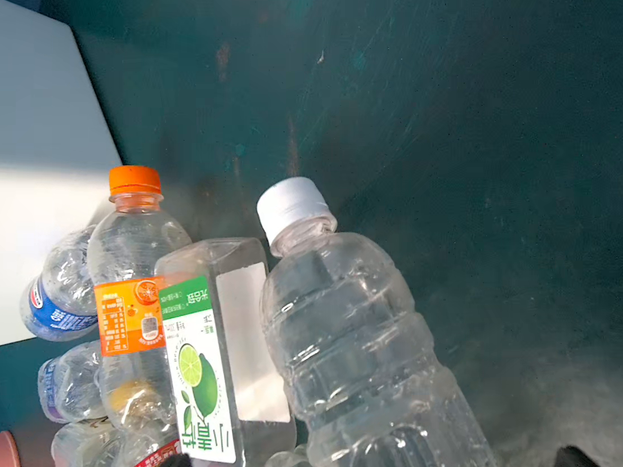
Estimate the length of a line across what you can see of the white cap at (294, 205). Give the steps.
Actual span ≈ 2.9 cm
Edge pixels: (259, 217), (323, 197)
Span in pixels = √((323 − 259)² + (217 − 197)²) = 67 px
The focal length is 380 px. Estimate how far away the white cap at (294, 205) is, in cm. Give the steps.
Depth = focal length × actual span / span in pixels = 380 × 2.9 / 67 = 16.4 cm
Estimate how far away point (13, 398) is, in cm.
56.7
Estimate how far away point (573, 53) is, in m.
0.13
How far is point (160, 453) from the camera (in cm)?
23.5
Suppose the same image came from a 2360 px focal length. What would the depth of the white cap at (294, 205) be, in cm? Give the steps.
Depth = focal length × actual span / span in pixels = 2360 × 2.9 / 67 = 102.1 cm
